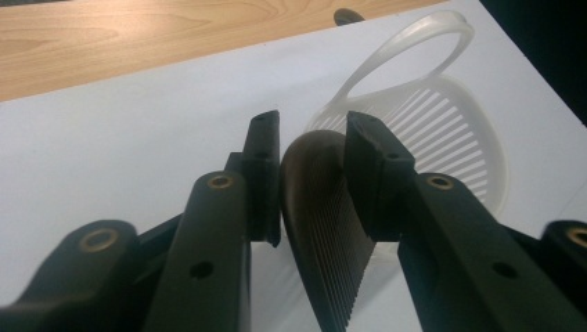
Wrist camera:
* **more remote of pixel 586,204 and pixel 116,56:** pixel 586,204
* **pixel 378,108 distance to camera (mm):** 191
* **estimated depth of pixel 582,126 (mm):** 421
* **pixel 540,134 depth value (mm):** 380
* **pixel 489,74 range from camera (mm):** 395
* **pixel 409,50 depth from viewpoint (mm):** 354
